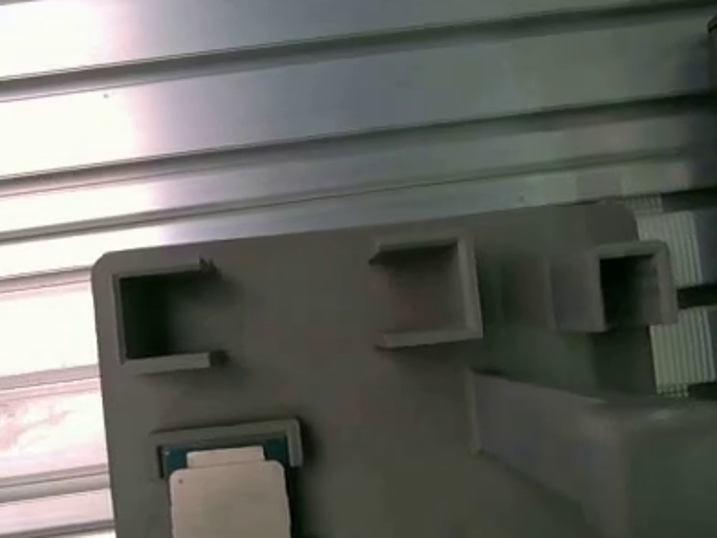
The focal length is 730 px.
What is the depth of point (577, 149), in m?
0.297
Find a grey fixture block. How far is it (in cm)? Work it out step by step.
Location: (646, 469)
Edge pixels: (593, 527), (609, 400)
Size in pixels = √((609 − 593)² + (527 − 400)²) = 128 px
Physical size ≈ 2.8 cm
Depth = focal length × physical size ÷ size in pixels = 730 × 2.8 ÷ 128 = 16.0 cm
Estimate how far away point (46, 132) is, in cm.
29.1
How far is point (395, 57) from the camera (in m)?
0.295
